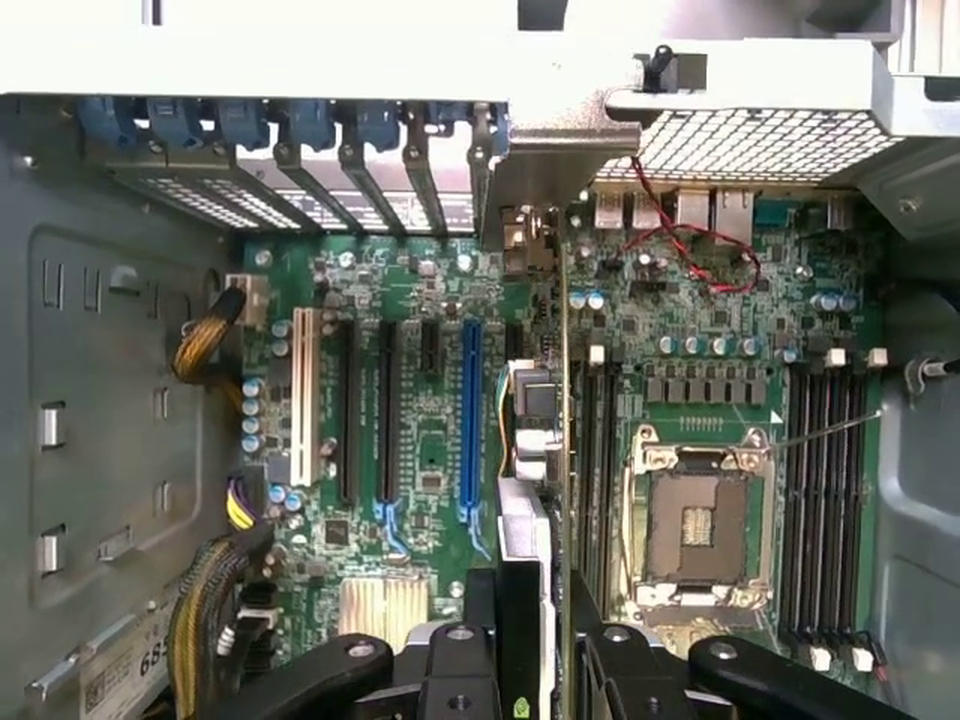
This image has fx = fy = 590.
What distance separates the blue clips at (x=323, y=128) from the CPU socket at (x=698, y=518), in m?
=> About 0.248 metres.
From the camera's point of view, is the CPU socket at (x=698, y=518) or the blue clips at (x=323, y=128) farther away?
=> The CPU socket.
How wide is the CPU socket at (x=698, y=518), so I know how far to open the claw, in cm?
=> About 7.2 centimetres.
